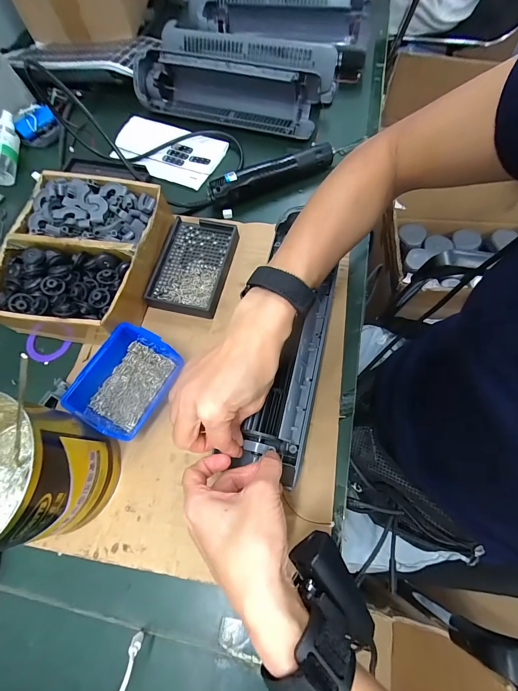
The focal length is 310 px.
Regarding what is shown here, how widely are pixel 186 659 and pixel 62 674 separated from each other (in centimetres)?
11.7

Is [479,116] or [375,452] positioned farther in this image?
[375,452]

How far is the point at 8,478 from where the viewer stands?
295mm

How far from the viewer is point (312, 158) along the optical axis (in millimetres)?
464

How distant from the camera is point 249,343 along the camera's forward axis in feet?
0.807

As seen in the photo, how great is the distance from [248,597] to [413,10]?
5.686ft

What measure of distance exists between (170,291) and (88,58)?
511mm

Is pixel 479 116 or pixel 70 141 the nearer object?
pixel 479 116

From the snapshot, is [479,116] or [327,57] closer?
[479,116]

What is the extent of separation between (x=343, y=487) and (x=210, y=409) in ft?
0.597

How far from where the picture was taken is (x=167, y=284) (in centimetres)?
40.5

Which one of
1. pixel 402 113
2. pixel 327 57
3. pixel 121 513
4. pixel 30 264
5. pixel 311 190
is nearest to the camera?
pixel 121 513

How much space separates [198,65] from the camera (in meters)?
0.495

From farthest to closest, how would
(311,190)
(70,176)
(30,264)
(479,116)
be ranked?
(311,190)
(70,176)
(30,264)
(479,116)

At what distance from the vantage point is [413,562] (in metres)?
0.450

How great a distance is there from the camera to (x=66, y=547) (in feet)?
1.024

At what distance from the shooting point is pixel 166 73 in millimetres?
542

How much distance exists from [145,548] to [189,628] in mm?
82

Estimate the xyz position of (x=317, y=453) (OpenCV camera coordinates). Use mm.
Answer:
(63, 117, 332)

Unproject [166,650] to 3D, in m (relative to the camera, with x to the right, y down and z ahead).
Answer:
(-0.084, 0.278, 0.280)

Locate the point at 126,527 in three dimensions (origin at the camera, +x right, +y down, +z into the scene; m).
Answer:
(-0.135, 0.186, 0.314)

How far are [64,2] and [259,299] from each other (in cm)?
80.1

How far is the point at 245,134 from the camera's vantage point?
1.711ft
